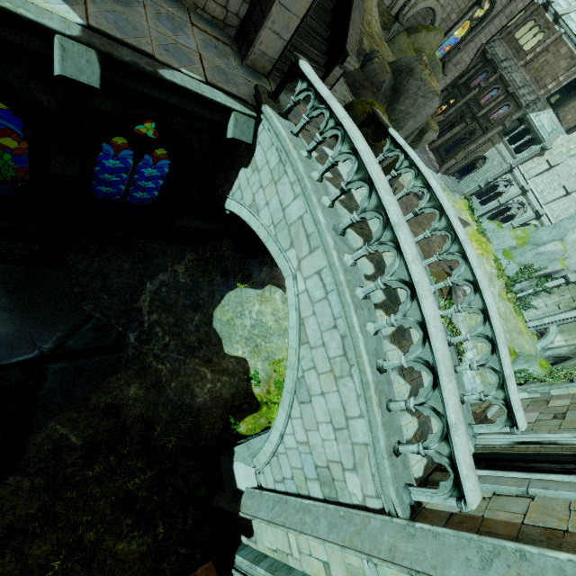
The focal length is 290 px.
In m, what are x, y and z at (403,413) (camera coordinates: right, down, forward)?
(2.31, 2.50, 5.74)

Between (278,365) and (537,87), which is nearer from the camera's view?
(278,365)

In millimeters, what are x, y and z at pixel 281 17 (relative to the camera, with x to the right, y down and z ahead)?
(-159, -6375, 6789)

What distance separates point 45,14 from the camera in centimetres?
448

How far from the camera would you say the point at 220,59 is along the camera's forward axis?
699 cm

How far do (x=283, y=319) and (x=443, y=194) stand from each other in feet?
26.2

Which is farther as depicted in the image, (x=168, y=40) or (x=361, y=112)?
(x=361, y=112)

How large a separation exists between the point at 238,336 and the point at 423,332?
8.11m

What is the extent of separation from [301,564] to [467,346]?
64.8 feet

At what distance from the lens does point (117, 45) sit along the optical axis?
515 centimetres

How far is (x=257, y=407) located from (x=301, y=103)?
10139 millimetres

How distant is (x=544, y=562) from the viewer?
300cm

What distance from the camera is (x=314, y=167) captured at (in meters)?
6.33

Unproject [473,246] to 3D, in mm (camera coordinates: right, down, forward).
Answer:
(19813, -4462, 30703)

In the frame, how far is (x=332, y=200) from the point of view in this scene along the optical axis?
581 centimetres

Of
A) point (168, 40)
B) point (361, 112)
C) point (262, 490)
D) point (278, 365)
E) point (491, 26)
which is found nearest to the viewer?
point (168, 40)

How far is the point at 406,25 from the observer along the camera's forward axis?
24141 millimetres

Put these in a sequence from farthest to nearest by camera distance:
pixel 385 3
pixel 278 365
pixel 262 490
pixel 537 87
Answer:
pixel 537 87, pixel 385 3, pixel 278 365, pixel 262 490

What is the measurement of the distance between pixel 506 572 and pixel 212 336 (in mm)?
9409

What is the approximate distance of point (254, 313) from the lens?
1231 centimetres

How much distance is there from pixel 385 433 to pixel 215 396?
664cm

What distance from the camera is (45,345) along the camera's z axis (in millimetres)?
8023

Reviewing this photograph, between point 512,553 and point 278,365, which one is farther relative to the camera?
point 278,365
